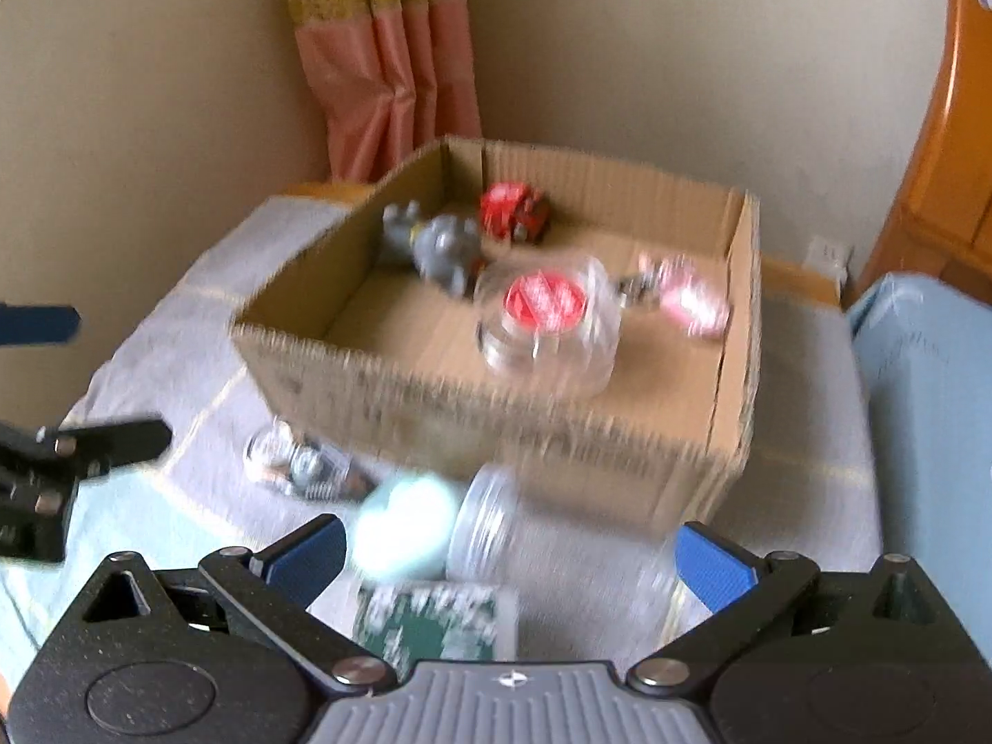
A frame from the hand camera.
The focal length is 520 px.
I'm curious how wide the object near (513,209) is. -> Roughly 0.052 m.
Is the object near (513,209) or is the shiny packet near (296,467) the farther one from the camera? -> The object near (513,209) is the farther one.
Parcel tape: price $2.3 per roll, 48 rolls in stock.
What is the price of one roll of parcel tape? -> One roll of parcel tape costs $2.3.
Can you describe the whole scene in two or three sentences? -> An open cardboard box sits on a pale cloth-covered surface in the corner of a room, holding a grey toy animal, a red toy, a clear container with a red top and a pink item. In front of it lie a pale mint round object, a clear round piece, a green and white item and a small see-through gadget. A black gripper with blue pads reaches in from the bottom, and a pink curtain hangs behind the box.
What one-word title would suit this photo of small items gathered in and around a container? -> Clutter
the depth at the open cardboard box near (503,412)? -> Somewhere near 0.201 m.
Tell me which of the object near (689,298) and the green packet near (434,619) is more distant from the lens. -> The object near (689,298) is the more distant one.
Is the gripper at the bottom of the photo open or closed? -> It is open.
